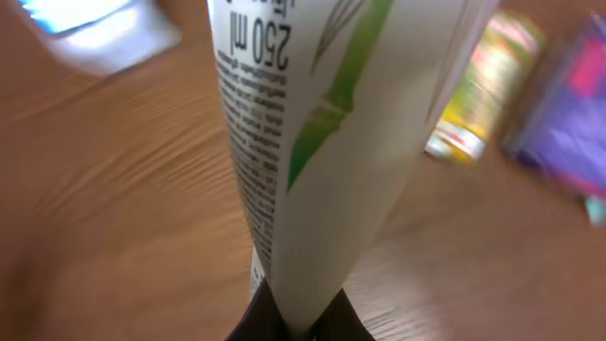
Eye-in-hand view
**what is distance of the purple packet at <568, 104> to the camera
Give it in mm. Number only.**
289

**what is distance of the white tube at <312, 142> to the camera
Give it in mm. Number only.**
53

**what is distance of the spot at <71, 95> to the camera
Give it in mm. Number only.**
409

**what is distance of the spot at <522, 136> to the camera
Give it in mm. Number only.**
308

**what is distance of the spot at <521, 44> to the camera
Give it in mm. Number only.**
274

**what is distance of the spot at <587, 241> to the camera
Give it in mm. Number only.**
310

**Determine whether the spot at <536, 170> or the spot at <183, 60> is closer to the camera.**
spot at <536, 170>

**How far does the spot at <536, 170> sit from the purple packet at <568, 104>, in mm? Number only.**
69

